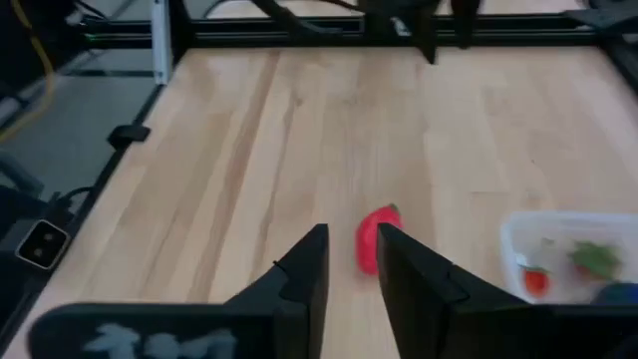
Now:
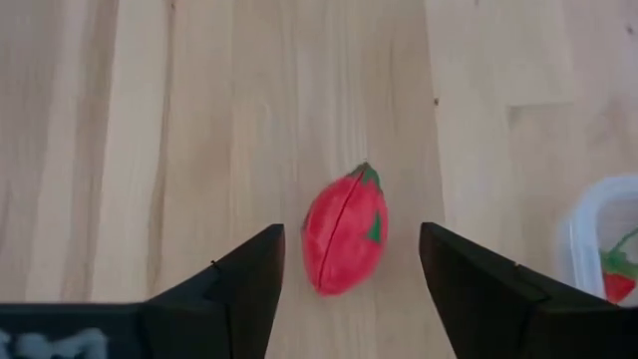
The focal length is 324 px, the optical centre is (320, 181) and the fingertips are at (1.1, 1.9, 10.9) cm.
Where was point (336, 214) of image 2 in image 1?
[373, 228]
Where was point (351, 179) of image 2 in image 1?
[382, 209]
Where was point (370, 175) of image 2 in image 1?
[393, 208]
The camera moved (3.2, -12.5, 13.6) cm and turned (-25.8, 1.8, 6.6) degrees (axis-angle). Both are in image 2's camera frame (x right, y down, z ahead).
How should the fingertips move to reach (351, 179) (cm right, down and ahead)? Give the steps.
Same point in image 1: (382, 209)
Lens distortion: small
With the camera's turn undone = (382, 209) rotated by (25.8, -1.8, -6.6) degrees = (369, 51)
Parallax in y = 51 − 179 = -128 px
Pixels from centre = 51 − 181 = -130 px
Depth = (focal length × move down − pixels from centre × move ahead) / parallax = (324 × (-12.5) − (-130) × 13.6) / (-128) = (-4050 − (-1768)) / (-128) = -2282 / (-128) = 17.8 cm
Right of the camera = (x − centre x) × depth / focal length = (351 − 320) × 17.8 / 324 = 1.7 cm
Down from the camera = (y − centre y) × depth / focal length = (179 − 181) × 17.8 / 324 = -0.1 cm
Offset = (right, down, depth) − fingertips = (1.7, -0.1, 17.8) − (1.1, 1.9, 10.9) = (0.6, -2.0, 6.9) cm
Between the fingers? no
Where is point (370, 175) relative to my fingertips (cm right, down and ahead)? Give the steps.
Same point in image 1: (393, 208)
Lens distortion: small
With the camera's turn undone = (393, 208) rotated by (25.8, -1.8, -6.6) degrees = (381, 48)
Parallax in y = 48 − 175 = -127 px
Pixels from centre = 48 − 181 = -133 px
Depth = (focal length × move down − pixels from centre × move ahead) / parallax = (324 × (-12.5) − (-133) × 13.6) / (-127) = (-4050 − (-1808.8)) / (-127) = -2241.2 / (-127) = 17.6 cm
Right of the camera = (x − centre x) × depth / focal length = (370 − 320) × 17.6 / 324 = 2.7 cm
Down from the camera = (y − centre y) × depth / focal length = (175 − 181) × 17.6 / 324 = -0.3 cm
Offset = (right, down, depth) − fingertips = (2.7, -0.3, 17.6) − (1.1, 1.9, 10.9) = (1.6, -2.2, 6.7) cm
Between the fingers? no
